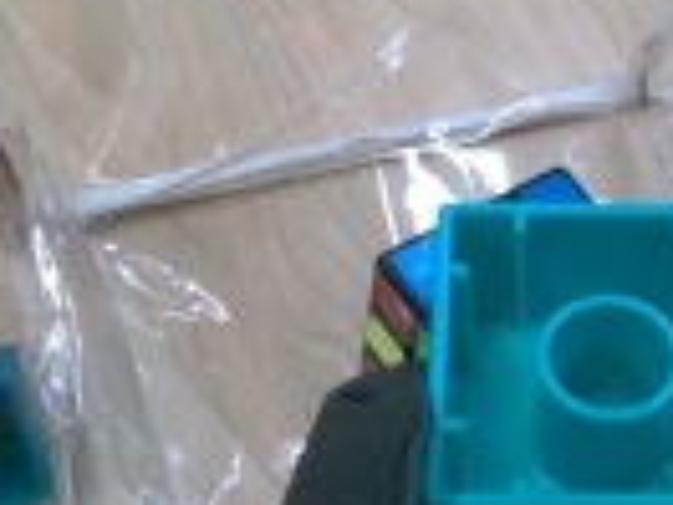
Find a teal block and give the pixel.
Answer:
[604,395]

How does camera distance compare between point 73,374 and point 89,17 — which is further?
point 89,17

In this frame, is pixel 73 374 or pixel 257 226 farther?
pixel 257 226

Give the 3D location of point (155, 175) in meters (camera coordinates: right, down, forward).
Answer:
(-0.050, -0.021, 0.333)

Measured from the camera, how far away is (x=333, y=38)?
36.6cm

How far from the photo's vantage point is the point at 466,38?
1.208 ft

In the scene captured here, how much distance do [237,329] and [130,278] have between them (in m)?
0.03

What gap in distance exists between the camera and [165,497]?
0.29 meters

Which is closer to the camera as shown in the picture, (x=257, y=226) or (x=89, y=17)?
(x=257, y=226)

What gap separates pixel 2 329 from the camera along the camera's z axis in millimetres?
309

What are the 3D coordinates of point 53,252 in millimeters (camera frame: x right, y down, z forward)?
(-76, 1, 322)

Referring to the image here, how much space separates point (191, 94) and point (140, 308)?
74 millimetres

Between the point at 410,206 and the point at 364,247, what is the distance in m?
0.02

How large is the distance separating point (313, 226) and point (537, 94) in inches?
3.44

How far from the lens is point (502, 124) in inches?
13.65

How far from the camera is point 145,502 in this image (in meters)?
0.28

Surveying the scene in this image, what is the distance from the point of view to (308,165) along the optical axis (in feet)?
1.10

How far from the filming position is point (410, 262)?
0.26 m
